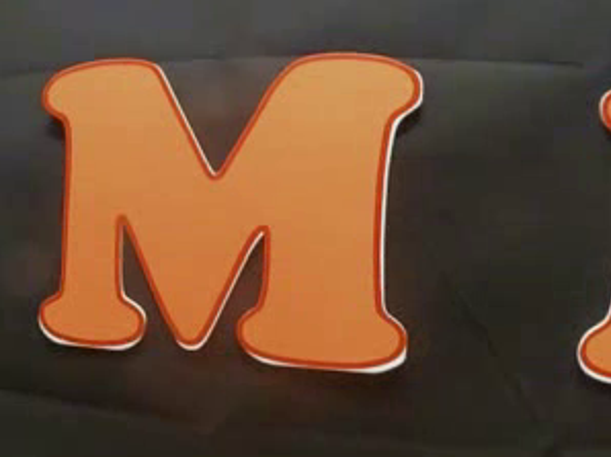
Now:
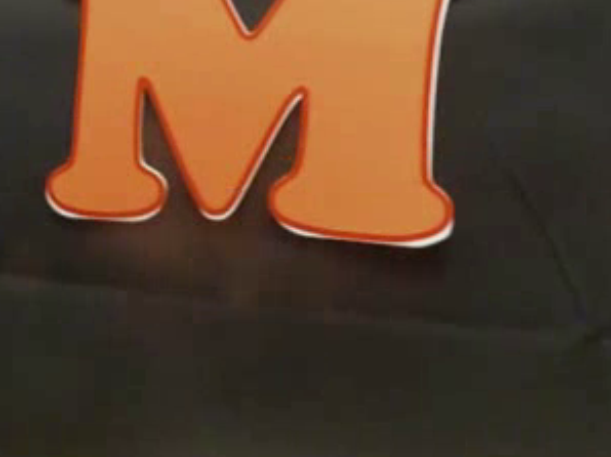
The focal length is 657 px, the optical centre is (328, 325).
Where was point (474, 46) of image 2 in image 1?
[422, 176]
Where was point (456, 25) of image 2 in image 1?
[402, 158]
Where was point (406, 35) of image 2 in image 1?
[356, 172]
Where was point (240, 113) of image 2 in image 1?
[209, 250]
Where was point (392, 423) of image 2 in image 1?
out of view
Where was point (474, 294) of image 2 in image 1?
[434, 413]
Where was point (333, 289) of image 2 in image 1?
[300, 410]
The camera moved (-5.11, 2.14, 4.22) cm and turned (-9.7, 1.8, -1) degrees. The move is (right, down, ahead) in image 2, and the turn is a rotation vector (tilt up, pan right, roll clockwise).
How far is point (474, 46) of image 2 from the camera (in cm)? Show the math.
Match in image 1: (422, 176)
Lens distortion: too large to triangulate
Depth ≈ 47.1 cm
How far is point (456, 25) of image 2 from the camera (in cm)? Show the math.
Match in image 1: (402, 158)
Lens distortion: too large to triangulate
Depth ≈ 46.6 cm
